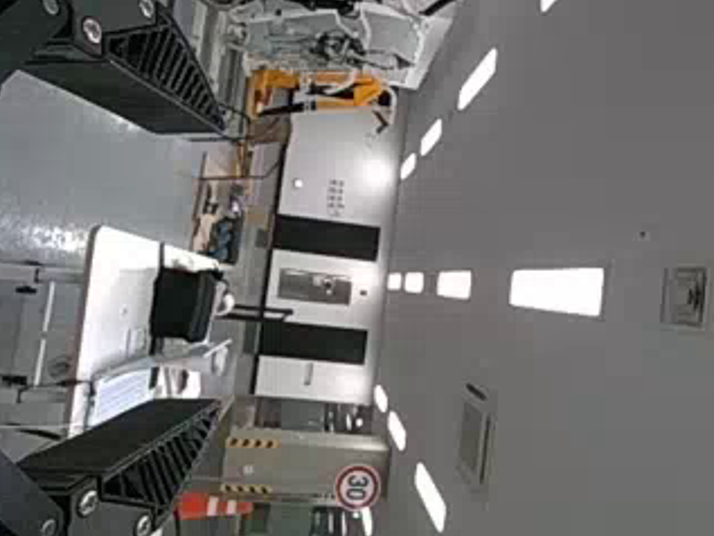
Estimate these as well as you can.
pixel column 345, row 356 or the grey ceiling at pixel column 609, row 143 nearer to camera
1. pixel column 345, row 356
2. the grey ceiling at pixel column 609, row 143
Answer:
2. the grey ceiling at pixel column 609, row 143
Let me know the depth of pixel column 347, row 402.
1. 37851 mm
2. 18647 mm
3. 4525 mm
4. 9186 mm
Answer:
4. 9186 mm
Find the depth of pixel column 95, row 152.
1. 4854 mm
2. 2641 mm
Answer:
2. 2641 mm
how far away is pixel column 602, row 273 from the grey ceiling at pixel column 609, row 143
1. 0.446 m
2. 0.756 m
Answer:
2. 0.756 m
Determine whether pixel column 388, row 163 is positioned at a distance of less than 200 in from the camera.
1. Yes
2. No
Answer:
2. No
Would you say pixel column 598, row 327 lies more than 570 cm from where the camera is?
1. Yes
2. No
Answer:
2. No
